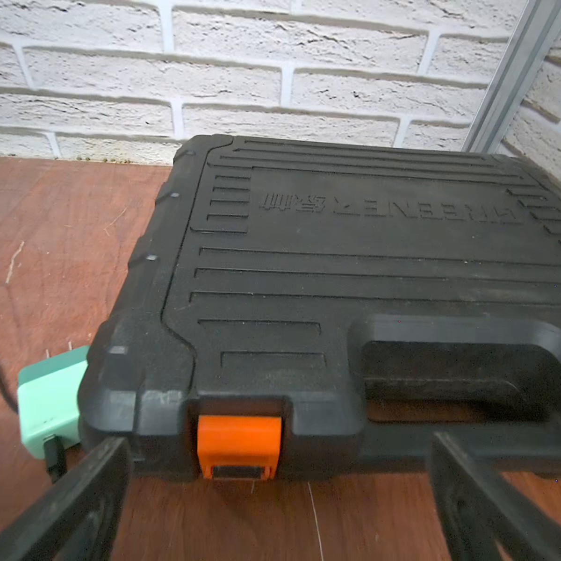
[INFO] hand-cam up/down offset from the tool axis to the black case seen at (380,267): Up by 0.9 cm.
[INFO] end effector to the black case axial: 10.7 cm.
[INFO] the green adapter from gripper fingertips: 14.2 cm.
[INFO] the black case horizontal side vs hand: Right.
